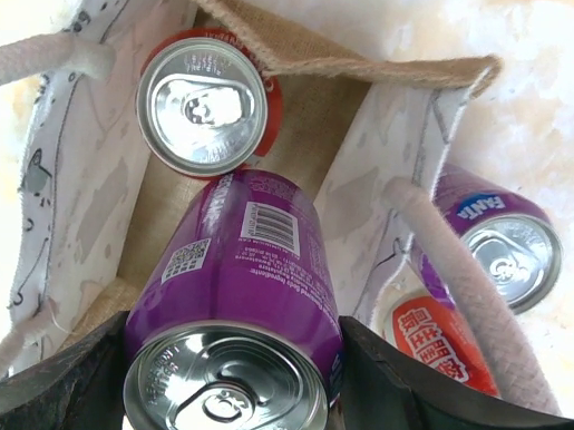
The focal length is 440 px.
The true width of the red can at column 204, row 107 is 5.3 centimeters.
The range from the camera to the red can at column 204, row 107 is 17.7 centimeters.
The soda can at column 230, row 308 is at a depth of 10.4 centimeters.
